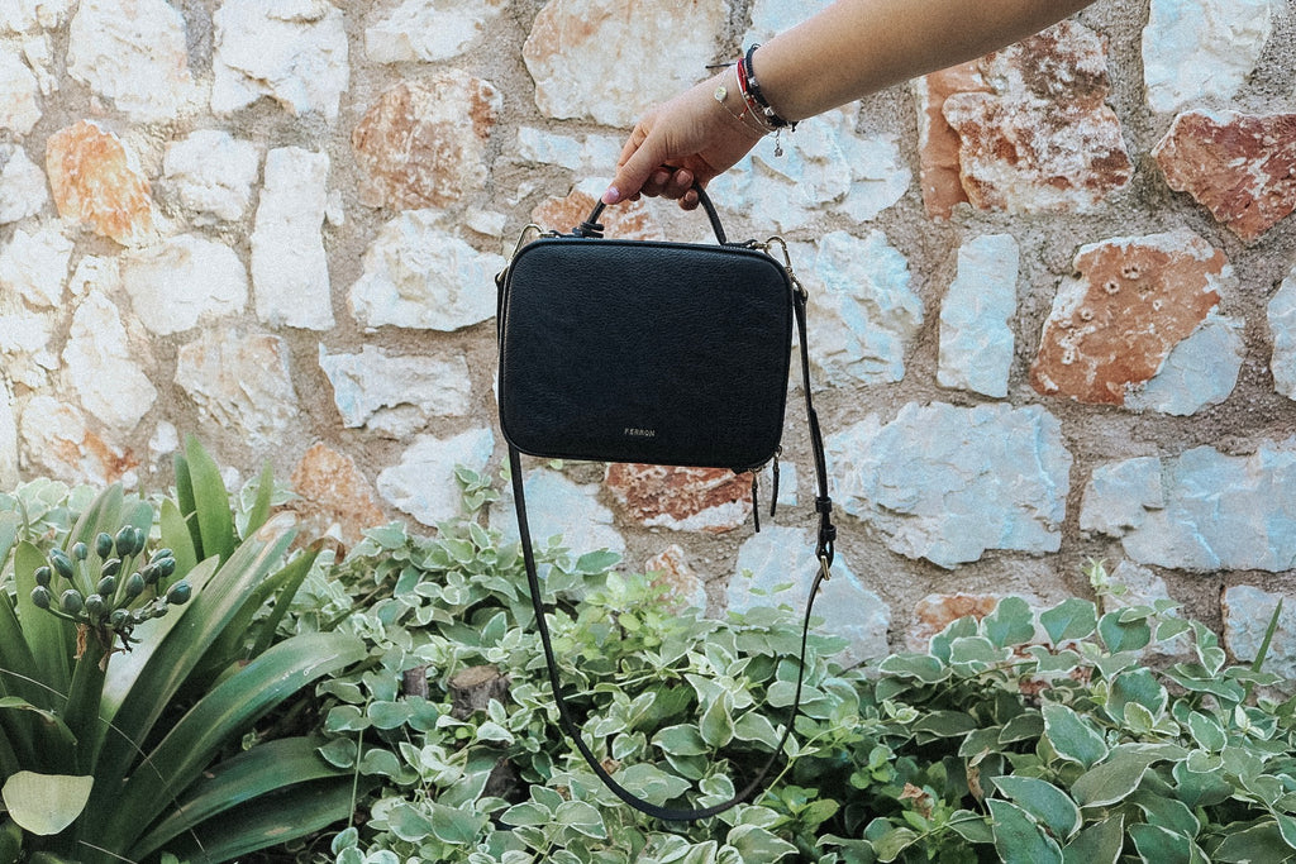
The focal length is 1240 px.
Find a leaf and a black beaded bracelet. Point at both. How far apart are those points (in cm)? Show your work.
Leaf: pixel (230, 717), depth ~ 105.2 cm
Black beaded bracelet: pixel (757, 92), depth ~ 92.8 cm
Difference in the image plane ~ 66.3 cm
Depth difference = 105.2 - 92.8 = 12.4 cm
Distance = sqrt(difference in the image plane**2 + depth difference**2) = sqrt(66.3**2 + 12.4**2) = 67.4 cm
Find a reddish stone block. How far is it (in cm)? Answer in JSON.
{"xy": [1025, 127], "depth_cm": 124.3}
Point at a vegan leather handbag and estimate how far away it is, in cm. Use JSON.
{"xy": [652, 383], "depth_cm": 92.4}
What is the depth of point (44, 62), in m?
1.577
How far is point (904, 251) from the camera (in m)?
1.298
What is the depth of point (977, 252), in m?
1.267
